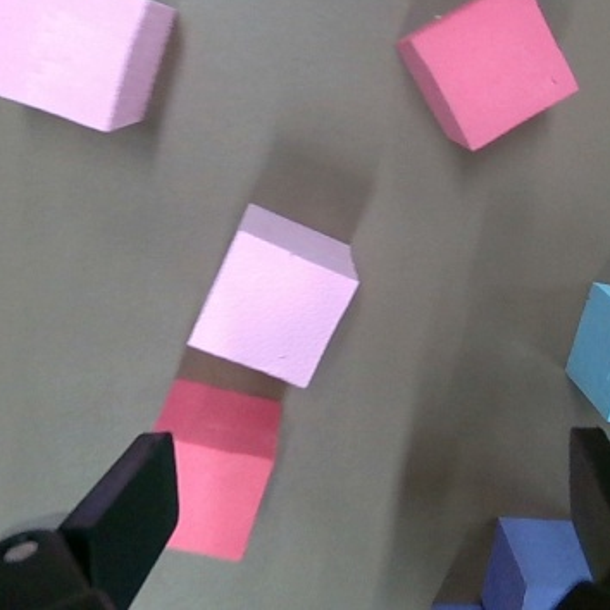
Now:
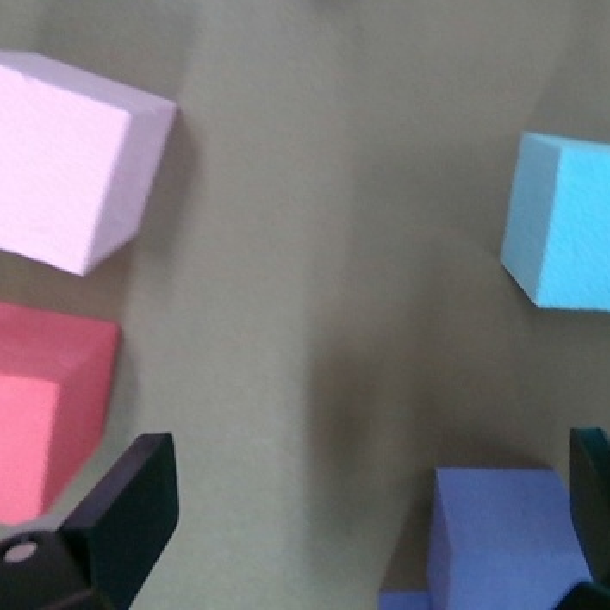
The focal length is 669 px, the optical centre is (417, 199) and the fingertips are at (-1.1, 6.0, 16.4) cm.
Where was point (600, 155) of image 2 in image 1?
out of view
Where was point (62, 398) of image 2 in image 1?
[269, 470]
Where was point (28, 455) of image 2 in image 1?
[244, 511]
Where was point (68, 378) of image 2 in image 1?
[272, 455]
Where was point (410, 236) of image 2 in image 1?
[503, 351]
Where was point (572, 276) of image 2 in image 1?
out of view
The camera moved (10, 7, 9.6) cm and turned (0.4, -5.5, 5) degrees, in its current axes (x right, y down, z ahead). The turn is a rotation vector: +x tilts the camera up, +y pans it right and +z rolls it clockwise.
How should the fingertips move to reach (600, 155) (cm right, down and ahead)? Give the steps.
In image 1: out of view, so can't triangulate
Estimated depth ≈ 23.2 cm
Right of the camera = (x − centre x) × depth / focal length = (600 − 417) × 23.2 / 669 = 6.3 cm
Down from the camera = (y − centre y) × depth / focal length = (155 − 199) × 23.2 / 669 = -1.5 cm
Offset = (right, down, depth) − fingertips = (6.3, -1.5, 23.2) − (-1.1, 6.0, 16.4) = (7.4, -7.5, 6.8) cm
Is that point where the fingertips would close? no
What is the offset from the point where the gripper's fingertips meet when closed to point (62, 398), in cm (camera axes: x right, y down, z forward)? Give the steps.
In image 1: (269, 470)
Lens distortion: small
With the camera's turn undone = (269, 470) rotated by (-0.4, 5.5, -5) degrees = (359, 480)
Parallax in x = 359 − 62 = 297 px
Pixels from centre = 359 − 417 = -58 px
Depth = (focal length × move right − pixels from centre × move ahead) / parallax = (669 × 10 − (-58) × 9.6) / 297 = (6690 − (-556.8)) / 297 = 7246.8 / 297 = 24.4 cm
Right of the camera ≈ -13.1 cm
Down from the camera ≈ 7.4 cm
Offset = (right, down, depth) − fingertips = (-13.1, 7.4, 24.4) − (-1.1, 6.0, 16.4) = (-12.0, 1.4, 8.0) cm
Is that point where the fingertips would close? no
